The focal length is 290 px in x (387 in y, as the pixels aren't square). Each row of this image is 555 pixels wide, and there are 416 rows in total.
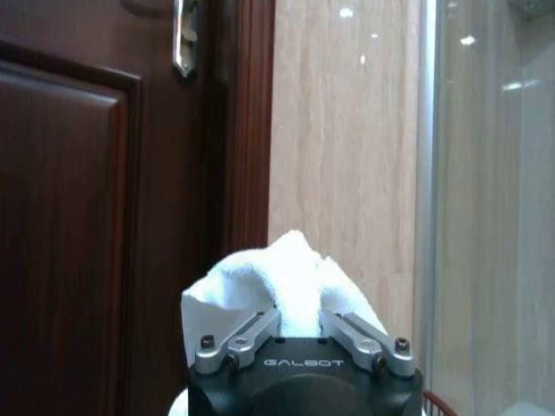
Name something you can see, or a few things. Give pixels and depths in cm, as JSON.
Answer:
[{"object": "towel", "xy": [281, 278], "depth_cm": 19.2}]

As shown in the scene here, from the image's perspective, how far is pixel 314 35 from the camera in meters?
0.59

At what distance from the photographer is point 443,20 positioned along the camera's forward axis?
30.56 inches

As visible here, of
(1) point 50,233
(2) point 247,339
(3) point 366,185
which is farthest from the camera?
(3) point 366,185

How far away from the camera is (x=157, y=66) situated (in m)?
0.51

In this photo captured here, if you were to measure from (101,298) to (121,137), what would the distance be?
0.20 meters

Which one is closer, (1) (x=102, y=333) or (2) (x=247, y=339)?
(2) (x=247, y=339)

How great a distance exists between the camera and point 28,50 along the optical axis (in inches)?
16.61

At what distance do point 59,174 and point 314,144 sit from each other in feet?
1.42

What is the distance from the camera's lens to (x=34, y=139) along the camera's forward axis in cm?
42.5

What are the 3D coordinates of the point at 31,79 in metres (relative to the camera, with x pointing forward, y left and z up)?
(0.423, 0.357, 0.140)

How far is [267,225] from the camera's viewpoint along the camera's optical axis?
0.51 meters

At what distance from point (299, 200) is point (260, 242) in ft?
0.38

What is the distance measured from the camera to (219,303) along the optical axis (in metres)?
0.21

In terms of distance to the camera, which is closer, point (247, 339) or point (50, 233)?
point (247, 339)

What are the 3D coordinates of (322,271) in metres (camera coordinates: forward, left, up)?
(0.212, -0.032, -0.035)

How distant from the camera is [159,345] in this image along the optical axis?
1.696 ft

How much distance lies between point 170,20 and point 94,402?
504mm
